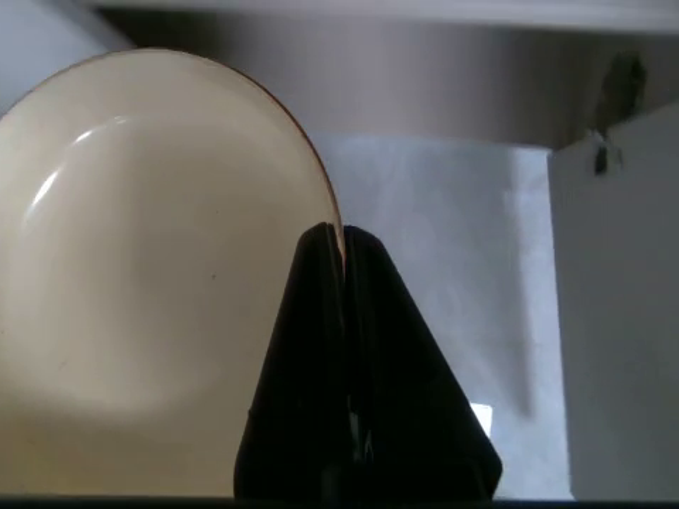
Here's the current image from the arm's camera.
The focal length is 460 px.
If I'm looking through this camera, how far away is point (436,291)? around 0.689 m
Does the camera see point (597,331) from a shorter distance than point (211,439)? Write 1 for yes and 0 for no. 0
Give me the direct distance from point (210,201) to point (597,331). around 0.425 m
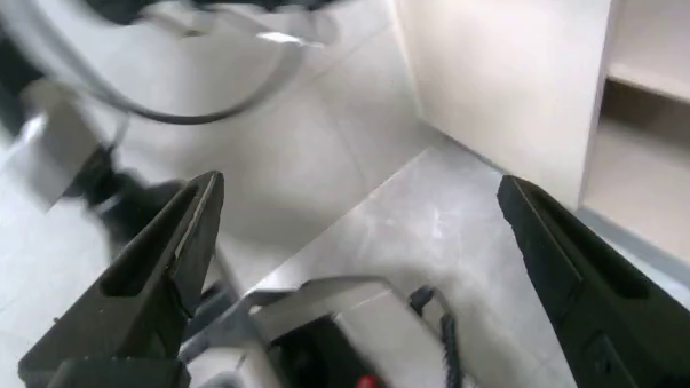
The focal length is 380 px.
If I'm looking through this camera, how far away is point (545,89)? around 0.550 m
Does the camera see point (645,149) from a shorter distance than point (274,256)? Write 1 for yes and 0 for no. 1
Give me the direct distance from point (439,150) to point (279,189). around 0.450 m
